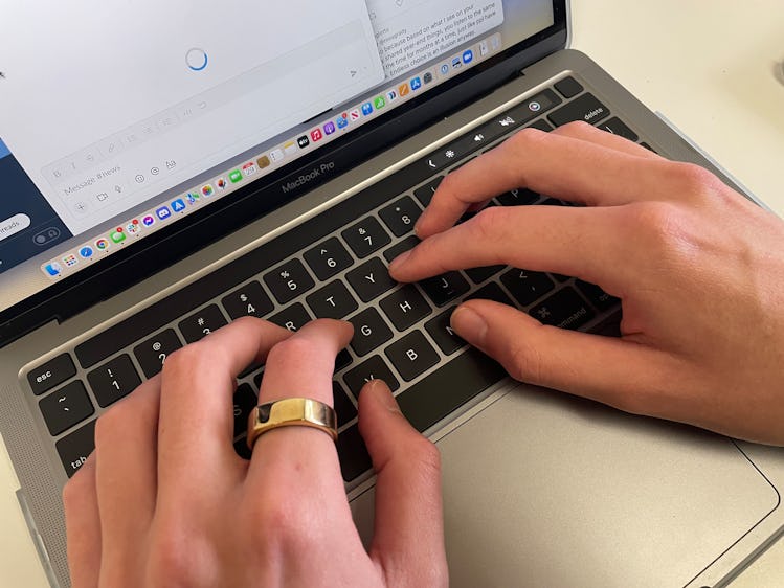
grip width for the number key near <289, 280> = 1.6 centimeters
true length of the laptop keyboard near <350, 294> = 24.3 centimeters
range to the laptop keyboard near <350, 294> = 36.1 centimeters
